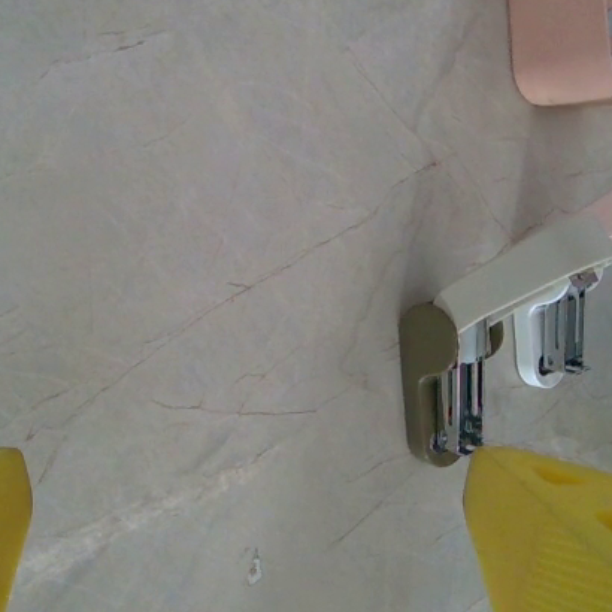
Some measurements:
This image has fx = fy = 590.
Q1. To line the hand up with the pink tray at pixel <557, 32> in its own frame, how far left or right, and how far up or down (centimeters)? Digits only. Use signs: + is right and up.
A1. +12.4, +5.2

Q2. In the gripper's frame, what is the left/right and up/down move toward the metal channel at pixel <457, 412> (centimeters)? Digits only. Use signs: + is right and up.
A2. +7.7, -7.1

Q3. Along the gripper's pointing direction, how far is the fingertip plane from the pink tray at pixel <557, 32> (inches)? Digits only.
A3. 6.9

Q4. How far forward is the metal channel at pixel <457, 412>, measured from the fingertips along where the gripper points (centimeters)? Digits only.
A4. 9.7

